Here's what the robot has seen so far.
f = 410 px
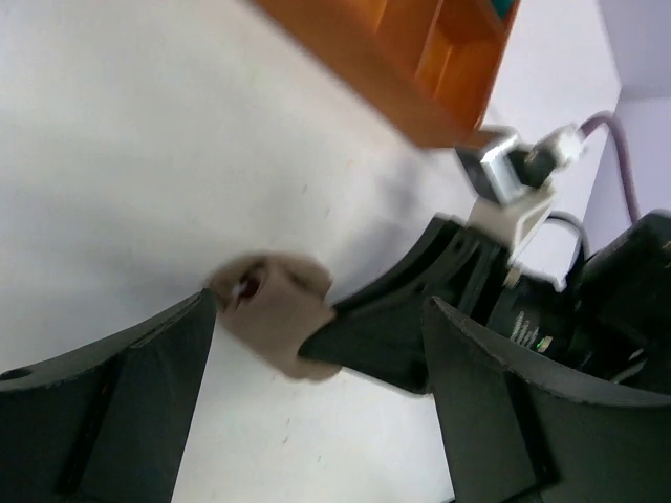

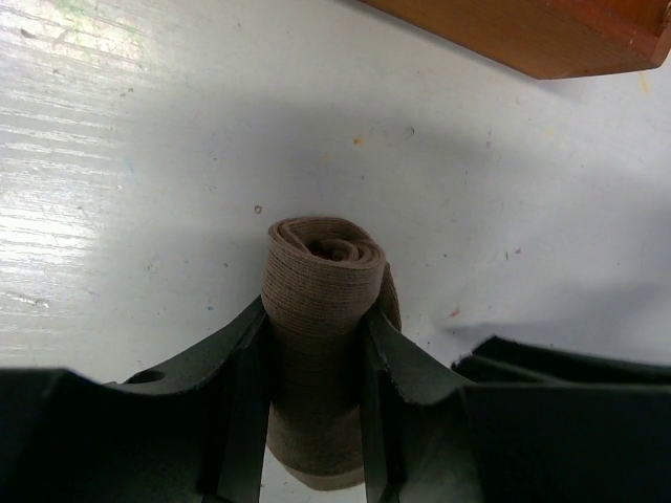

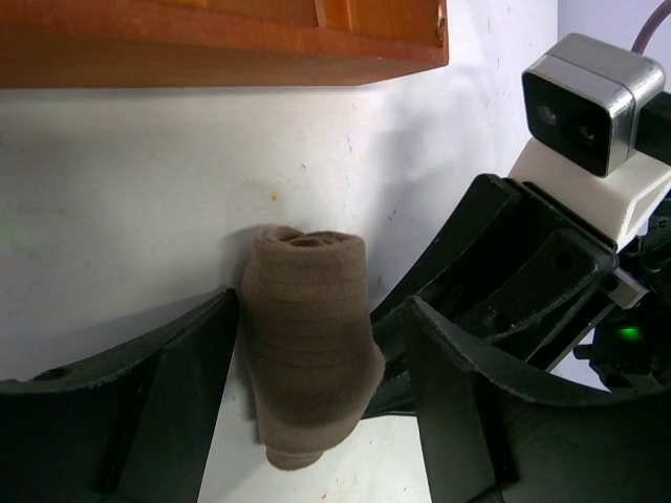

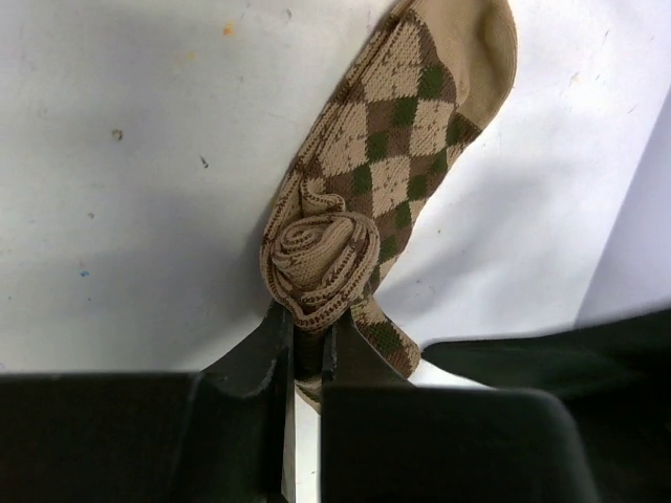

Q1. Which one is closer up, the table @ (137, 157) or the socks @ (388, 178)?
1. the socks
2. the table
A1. 2. the table

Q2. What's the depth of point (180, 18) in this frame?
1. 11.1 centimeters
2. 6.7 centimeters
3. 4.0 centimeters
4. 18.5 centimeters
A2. 1. 11.1 centimeters

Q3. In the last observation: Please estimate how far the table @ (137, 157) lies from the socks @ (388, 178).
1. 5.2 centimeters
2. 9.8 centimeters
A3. 2. 9.8 centimeters

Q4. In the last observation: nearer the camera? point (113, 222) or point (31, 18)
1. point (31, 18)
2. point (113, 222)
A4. 1. point (31, 18)

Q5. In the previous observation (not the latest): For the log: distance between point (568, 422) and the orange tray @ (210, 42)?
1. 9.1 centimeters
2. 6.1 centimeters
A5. 1. 9.1 centimeters

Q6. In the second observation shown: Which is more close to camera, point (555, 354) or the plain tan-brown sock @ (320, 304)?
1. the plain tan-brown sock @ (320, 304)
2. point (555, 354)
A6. 1. the plain tan-brown sock @ (320, 304)

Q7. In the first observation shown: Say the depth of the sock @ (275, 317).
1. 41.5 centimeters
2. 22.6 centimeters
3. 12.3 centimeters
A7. 2. 22.6 centimeters

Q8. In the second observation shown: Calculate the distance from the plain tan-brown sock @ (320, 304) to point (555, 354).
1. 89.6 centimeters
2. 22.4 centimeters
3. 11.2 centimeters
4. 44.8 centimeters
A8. 3. 11.2 centimeters

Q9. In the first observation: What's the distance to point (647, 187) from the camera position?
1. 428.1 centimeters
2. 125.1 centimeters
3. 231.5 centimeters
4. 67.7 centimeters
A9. 4. 67.7 centimeters

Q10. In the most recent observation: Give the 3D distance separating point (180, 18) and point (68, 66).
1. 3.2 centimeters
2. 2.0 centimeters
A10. 1. 3.2 centimeters

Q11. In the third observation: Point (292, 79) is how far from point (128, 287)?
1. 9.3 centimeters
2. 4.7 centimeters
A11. 1. 9.3 centimeters

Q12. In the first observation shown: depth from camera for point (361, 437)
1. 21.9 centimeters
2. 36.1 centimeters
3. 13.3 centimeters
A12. 2. 36.1 centimeters

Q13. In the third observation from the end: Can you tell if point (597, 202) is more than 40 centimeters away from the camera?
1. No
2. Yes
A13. 1. No

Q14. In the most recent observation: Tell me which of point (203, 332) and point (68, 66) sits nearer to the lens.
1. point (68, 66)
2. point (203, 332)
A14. 1. point (68, 66)

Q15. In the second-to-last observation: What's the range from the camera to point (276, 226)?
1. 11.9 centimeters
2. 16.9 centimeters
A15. 2. 16.9 centimeters

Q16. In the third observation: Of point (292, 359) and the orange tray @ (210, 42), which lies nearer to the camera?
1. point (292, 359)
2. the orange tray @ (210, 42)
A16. 2. the orange tray @ (210, 42)

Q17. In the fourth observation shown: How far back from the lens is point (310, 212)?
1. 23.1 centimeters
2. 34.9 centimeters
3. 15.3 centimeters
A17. 3. 15.3 centimeters

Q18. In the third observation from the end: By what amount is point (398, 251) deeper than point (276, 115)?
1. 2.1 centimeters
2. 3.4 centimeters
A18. 2. 3.4 centimeters

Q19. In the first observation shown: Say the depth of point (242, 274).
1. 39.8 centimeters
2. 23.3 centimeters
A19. 2. 23.3 centimeters

